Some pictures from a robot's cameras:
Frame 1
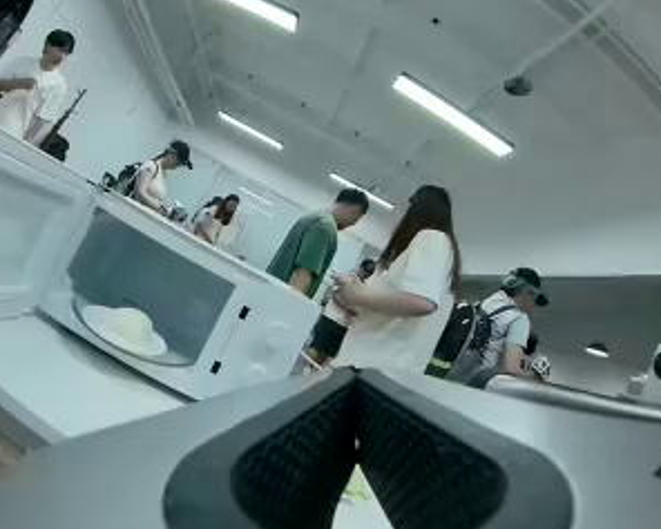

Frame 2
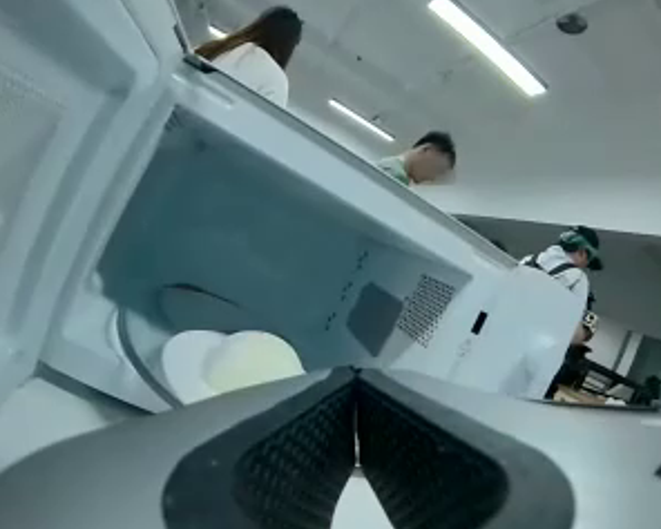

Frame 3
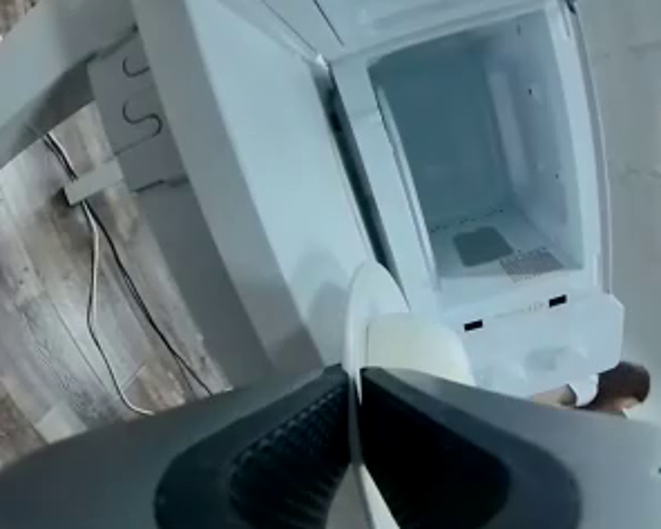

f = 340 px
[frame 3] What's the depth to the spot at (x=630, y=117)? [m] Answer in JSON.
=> {"result_m": 2.69}
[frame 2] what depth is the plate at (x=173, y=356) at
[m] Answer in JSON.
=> {"result_m": 0.24}
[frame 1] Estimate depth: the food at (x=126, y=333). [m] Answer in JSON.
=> {"result_m": 0.51}
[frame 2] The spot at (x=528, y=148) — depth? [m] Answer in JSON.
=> {"result_m": 3.51}
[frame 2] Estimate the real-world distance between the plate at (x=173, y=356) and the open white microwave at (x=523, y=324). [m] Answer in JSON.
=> {"result_m": 0.29}
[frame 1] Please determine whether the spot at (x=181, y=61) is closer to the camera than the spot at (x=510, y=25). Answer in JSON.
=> {"result": false}
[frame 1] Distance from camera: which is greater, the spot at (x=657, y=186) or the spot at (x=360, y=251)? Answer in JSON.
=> {"result": "spot at (x=360, y=251)"}
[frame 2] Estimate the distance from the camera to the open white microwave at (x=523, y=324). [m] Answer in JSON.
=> {"result_m": 0.29}
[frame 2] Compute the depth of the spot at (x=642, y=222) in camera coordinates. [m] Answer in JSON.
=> {"result_m": 2.22}
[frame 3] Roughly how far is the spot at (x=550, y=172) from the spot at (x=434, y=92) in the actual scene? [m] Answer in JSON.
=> {"result_m": 0.22}
